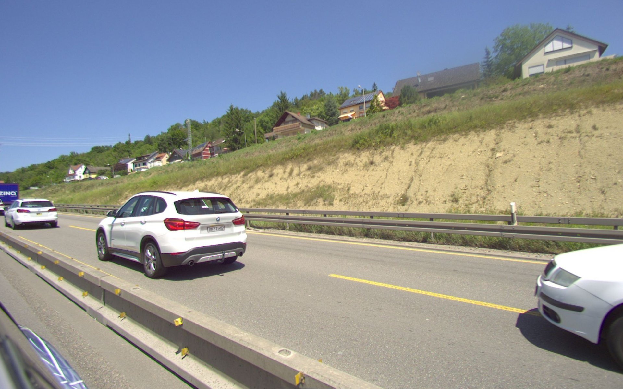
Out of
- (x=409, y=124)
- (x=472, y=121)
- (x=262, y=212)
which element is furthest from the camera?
(x=409, y=124)

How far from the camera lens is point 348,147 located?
22.8 meters

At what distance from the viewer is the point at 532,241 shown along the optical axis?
7838 millimetres

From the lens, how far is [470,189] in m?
13.9

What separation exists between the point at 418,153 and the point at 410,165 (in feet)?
4.20

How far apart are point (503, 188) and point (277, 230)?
445 inches

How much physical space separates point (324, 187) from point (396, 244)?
32.7 ft

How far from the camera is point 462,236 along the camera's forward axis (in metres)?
9.29

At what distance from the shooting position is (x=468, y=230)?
8.59 metres

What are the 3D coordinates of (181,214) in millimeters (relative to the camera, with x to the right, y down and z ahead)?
(-2127, 347, 5520)

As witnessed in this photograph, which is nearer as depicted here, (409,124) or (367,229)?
(367,229)

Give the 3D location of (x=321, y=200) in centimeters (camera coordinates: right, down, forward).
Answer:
(84, 37, 1820)

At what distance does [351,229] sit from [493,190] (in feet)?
21.4

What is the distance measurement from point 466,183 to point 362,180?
5.47m

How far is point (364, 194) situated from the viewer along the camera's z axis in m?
16.9

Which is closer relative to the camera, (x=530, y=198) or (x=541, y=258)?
(x=541, y=258)

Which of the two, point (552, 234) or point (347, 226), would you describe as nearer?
point (552, 234)

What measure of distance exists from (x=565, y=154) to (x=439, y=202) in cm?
522

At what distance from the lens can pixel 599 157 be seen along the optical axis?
1219 centimetres

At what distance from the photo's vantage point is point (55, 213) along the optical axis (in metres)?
15.5

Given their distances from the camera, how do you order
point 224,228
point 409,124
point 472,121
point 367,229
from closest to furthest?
point 224,228
point 367,229
point 472,121
point 409,124

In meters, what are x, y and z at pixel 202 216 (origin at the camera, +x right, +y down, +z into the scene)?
(-1.59, 0.34, 4.95)

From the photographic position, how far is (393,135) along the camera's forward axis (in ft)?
69.3
